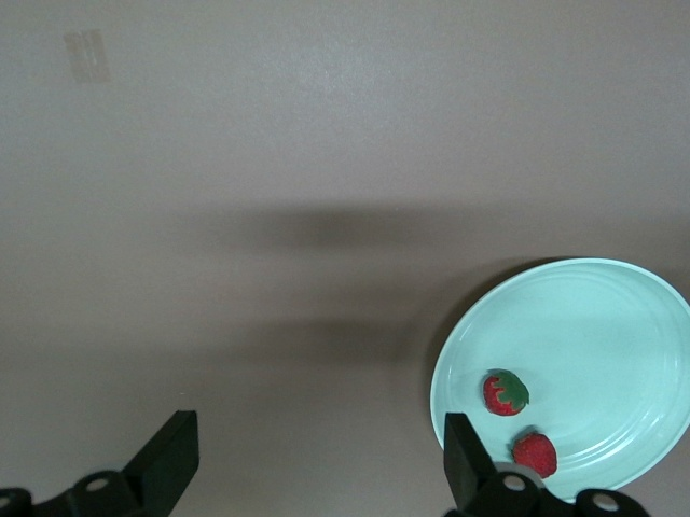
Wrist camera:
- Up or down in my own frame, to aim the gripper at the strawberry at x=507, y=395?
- The gripper should go down.
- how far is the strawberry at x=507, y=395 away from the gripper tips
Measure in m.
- The gap is 0.178 m.
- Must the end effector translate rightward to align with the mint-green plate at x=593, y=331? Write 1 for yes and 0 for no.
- 1
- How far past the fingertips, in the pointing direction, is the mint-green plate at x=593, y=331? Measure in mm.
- The mint-green plate at x=593, y=331: 144 mm.
